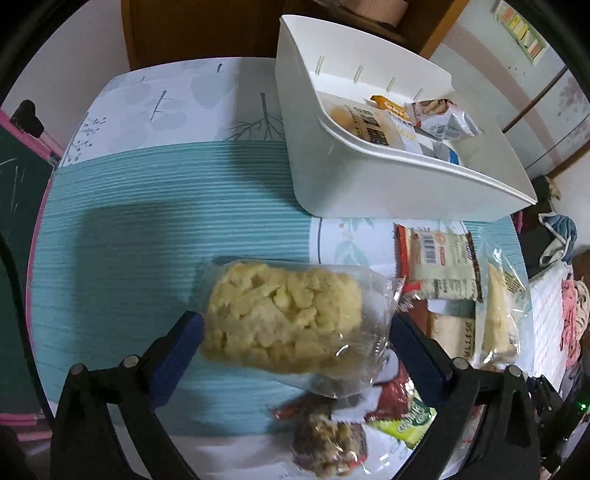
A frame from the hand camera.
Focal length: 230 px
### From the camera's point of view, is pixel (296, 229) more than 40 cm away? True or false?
false

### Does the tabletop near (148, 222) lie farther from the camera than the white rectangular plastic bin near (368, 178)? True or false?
true

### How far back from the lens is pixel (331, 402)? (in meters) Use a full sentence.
Pixel (331, 402) appears at a camera distance of 0.112 m.

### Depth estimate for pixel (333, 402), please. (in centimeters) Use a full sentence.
The z-distance from the camera to pixel (333, 402) is 11.0 cm.

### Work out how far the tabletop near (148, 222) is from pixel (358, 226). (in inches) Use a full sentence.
The real-world distance between the tabletop near (148, 222) and pixel (358, 226) is approximately 6.3 in.

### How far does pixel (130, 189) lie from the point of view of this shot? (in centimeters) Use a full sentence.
The camera is separated from pixel (130, 189) by 14.3 cm.

